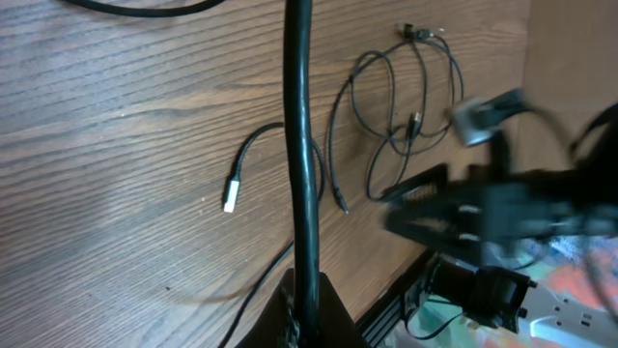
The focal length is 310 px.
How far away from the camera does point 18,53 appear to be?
170 millimetres

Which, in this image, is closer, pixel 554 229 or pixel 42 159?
pixel 42 159

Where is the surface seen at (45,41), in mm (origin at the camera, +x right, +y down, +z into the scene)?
(-150, -76, 176)

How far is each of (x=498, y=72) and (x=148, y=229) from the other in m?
0.75

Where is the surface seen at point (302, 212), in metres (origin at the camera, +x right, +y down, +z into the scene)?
(-0.002, 0.008, 0.070)

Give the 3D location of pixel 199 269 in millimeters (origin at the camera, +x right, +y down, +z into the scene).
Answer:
(-95, 81, 270)

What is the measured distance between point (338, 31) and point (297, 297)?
1.041 feet

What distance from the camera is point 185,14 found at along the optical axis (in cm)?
22.4

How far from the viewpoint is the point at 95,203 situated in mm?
207

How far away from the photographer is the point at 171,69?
225mm

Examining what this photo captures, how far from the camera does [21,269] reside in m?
0.19

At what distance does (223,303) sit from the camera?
0.964 feet

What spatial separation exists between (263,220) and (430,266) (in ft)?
1.19

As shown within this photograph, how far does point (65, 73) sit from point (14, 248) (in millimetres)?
107

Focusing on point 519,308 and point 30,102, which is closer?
point 30,102

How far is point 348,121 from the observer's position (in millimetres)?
368

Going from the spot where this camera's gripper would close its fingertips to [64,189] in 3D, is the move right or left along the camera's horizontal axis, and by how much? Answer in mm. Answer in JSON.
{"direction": "left", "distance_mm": 153}

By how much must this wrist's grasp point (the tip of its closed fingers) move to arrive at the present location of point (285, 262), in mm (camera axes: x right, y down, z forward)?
(-26, 61, 244)

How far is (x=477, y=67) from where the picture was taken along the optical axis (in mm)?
599

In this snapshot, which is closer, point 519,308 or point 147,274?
point 147,274

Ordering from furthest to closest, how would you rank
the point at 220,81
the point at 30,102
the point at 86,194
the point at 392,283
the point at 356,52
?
the point at 392,283
the point at 356,52
the point at 220,81
the point at 86,194
the point at 30,102

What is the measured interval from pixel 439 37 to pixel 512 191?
1.100ft

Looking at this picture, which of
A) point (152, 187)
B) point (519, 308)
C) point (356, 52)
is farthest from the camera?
point (519, 308)

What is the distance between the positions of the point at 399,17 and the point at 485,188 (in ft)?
0.89

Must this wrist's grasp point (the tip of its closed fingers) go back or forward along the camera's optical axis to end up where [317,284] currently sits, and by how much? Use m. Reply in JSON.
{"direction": "back", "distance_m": 0.023}

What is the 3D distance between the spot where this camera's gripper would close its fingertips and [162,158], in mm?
180

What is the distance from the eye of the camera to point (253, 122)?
0.28m
